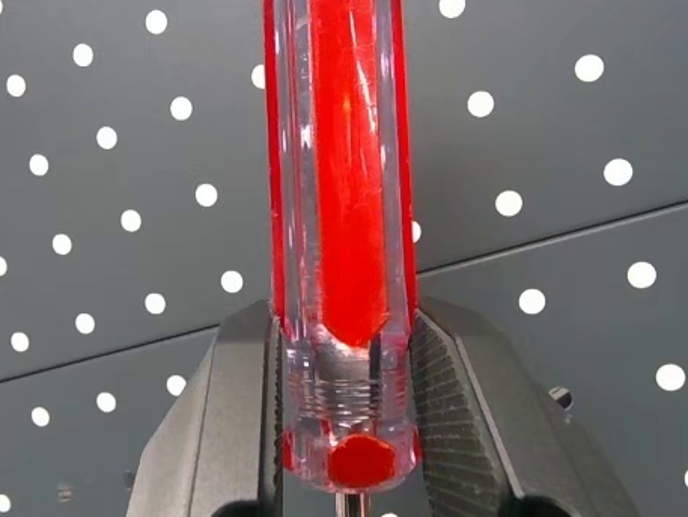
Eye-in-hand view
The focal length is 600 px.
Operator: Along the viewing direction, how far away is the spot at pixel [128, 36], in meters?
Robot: About 0.147 m.
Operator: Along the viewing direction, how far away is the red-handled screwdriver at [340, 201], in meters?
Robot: About 0.086 m.
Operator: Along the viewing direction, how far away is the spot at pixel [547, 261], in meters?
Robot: About 0.136 m.
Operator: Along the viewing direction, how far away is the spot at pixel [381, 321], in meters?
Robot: About 0.086 m.
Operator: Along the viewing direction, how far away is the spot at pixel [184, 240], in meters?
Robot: About 0.148 m.
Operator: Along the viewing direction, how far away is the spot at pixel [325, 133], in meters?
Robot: About 0.086 m.
